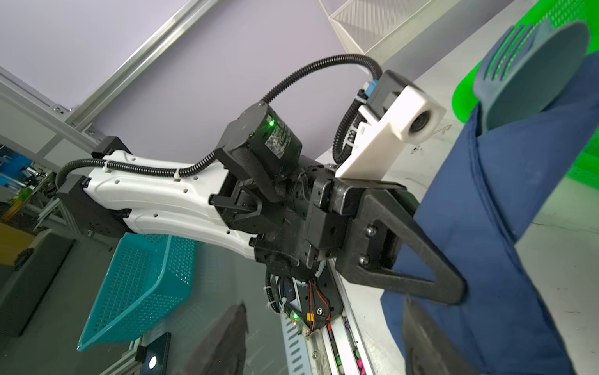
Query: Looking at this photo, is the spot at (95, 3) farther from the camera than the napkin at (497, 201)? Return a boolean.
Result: true
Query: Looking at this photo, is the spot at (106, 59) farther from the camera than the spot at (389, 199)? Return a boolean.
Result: true
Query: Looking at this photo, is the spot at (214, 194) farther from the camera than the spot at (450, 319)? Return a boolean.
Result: true
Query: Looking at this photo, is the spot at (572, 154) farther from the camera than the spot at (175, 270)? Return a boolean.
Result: false
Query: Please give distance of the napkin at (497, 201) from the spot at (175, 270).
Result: 682 mm
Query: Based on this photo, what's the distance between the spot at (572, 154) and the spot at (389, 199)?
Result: 97 mm
